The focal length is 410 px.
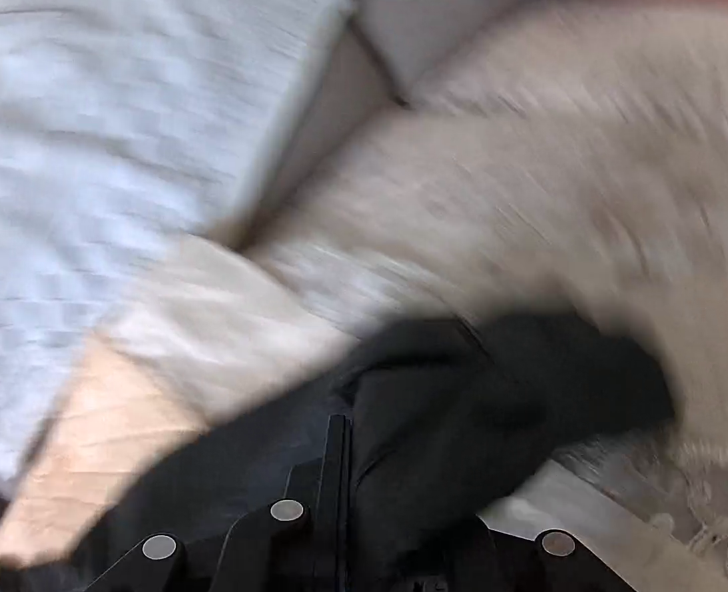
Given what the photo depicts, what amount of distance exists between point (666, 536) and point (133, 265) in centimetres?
37.6

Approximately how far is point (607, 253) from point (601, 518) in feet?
0.40

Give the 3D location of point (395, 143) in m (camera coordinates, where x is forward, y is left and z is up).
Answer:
(0.370, -0.031, 0.145)

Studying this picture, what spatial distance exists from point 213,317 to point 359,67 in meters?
0.31

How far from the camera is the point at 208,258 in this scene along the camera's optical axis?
0.874 feet

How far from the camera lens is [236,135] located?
322 mm

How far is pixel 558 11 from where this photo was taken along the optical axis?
38.2cm

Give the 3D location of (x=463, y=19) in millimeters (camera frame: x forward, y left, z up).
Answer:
(412, -123, 339)

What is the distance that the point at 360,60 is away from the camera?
0.39 meters

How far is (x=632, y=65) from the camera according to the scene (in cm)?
25.0

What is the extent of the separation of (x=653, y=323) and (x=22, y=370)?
454 mm

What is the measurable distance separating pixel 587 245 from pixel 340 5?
34.9 centimetres

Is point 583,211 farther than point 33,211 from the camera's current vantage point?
No

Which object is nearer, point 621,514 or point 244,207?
point 621,514

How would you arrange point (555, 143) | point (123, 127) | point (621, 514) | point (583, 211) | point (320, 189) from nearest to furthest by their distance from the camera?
point (621, 514) → point (583, 211) → point (555, 143) → point (123, 127) → point (320, 189)

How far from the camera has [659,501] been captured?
10.0 cm

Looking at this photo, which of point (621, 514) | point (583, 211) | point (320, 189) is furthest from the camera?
point (320, 189)

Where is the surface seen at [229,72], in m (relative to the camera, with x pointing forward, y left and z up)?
(0.313, 0.116, 0.200)

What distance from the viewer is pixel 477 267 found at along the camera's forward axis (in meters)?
0.21

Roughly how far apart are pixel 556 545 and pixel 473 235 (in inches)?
7.49

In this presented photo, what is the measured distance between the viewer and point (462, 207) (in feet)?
0.83

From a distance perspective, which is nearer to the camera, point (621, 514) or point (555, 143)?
point (621, 514)

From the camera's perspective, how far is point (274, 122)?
1.095 feet
